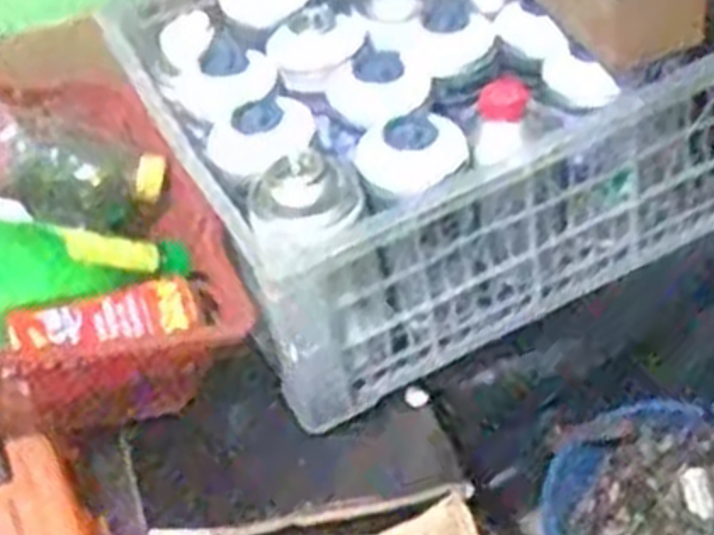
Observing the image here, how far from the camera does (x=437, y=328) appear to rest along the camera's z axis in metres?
0.78

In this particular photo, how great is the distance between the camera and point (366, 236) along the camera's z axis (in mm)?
702

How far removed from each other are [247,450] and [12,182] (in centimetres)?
22.3

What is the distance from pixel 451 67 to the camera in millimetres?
785

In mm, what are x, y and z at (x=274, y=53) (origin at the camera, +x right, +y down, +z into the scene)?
(-53, -140, 833)

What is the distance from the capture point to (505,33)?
80.1 centimetres

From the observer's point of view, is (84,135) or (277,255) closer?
(277,255)

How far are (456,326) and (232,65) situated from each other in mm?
214

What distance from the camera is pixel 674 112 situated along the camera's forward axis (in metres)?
0.77

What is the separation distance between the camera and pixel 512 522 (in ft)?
2.94

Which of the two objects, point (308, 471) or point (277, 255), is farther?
point (308, 471)

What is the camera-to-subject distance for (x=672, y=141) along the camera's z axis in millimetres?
790

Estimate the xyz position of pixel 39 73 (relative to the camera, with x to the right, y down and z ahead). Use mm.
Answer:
(-208, -128, 861)

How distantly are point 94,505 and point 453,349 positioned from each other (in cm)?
23.5

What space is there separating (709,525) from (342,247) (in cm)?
32.2

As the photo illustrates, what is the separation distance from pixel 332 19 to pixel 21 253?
0.812 ft

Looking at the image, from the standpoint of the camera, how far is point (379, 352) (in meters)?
0.77

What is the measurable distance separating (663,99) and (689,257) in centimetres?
13.8

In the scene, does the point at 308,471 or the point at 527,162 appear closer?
the point at 527,162

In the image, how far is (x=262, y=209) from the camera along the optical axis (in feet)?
2.31

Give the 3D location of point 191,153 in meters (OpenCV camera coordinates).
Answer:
(-0.100, -0.069, 0.777)
